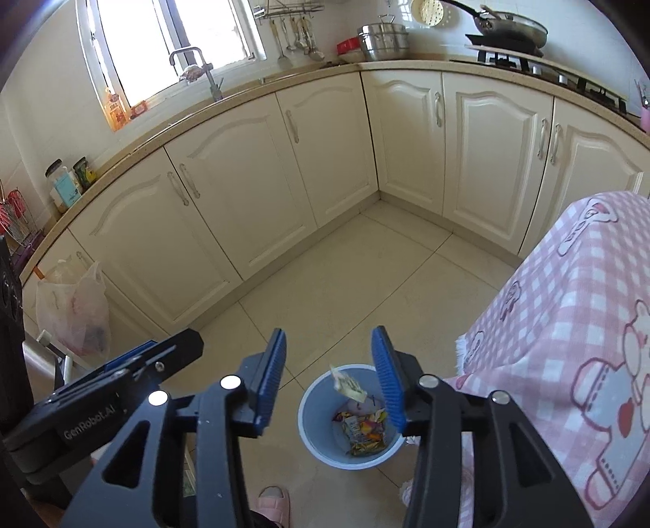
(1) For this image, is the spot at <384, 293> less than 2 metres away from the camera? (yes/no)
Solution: yes
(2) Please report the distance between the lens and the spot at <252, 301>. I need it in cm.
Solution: It's about 108.6 centimetres away.
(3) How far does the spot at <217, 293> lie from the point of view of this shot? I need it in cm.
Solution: Depth: 100.7 centimetres.
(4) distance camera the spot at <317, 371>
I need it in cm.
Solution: It's about 81.9 centimetres away.
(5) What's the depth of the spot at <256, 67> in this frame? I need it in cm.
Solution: That's 102.6 centimetres.
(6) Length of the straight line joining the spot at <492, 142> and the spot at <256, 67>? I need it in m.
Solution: That's roughly 1.263 metres.
